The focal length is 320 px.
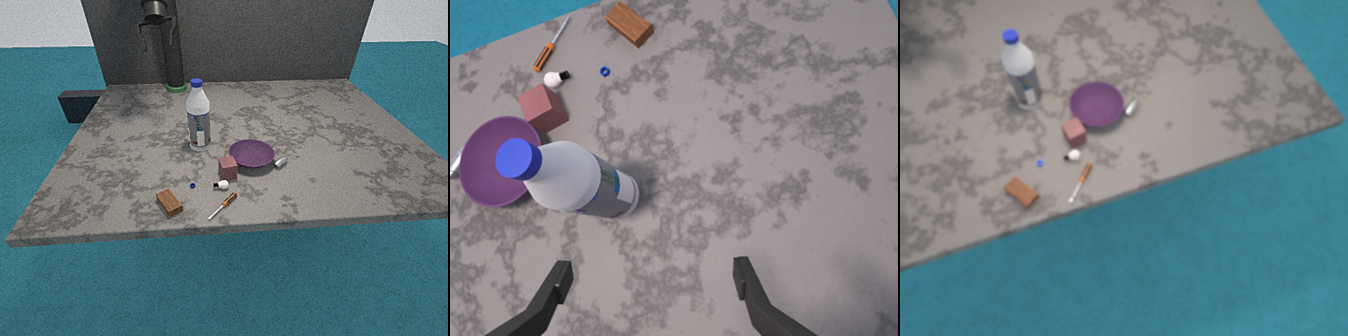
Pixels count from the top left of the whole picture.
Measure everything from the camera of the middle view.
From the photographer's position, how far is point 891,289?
0.345 meters

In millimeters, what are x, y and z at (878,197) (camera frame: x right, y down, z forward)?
(233, 34, 367)

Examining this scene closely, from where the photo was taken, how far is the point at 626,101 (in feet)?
1.502

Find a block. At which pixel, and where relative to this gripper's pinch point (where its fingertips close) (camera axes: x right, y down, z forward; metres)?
(630, 25), offset (-0.054, -0.251, 0.318)

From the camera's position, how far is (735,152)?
1.347ft

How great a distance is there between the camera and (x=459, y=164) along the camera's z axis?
454 mm

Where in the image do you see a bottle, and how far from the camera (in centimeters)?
[569,178], 27.0 centimeters

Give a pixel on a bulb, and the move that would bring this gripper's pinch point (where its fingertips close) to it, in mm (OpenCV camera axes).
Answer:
[556, 79], offset (-162, -174, 324)

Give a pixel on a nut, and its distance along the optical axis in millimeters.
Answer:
[604,69], 473 millimeters

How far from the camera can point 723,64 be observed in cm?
44.0

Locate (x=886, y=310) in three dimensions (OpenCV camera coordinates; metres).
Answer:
(0.226, 0.152, 0.341)

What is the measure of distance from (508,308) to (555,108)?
27.3 centimetres

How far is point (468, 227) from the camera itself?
1.524 feet

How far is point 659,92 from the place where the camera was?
1.478 ft

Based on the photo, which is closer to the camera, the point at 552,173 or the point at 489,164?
the point at 552,173

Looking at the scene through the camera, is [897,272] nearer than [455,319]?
Yes

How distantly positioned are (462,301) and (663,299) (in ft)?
0.927

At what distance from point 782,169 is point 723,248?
0.119 metres

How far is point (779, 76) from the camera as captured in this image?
42.1 centimetres

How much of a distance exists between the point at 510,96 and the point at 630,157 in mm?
226

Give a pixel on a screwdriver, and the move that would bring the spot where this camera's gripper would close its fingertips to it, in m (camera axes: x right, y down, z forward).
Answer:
(547, 51), offset (-0.184, -0.223, 0.346)

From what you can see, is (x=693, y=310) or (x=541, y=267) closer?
(x=693, y=310)

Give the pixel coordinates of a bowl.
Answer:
[482,161]
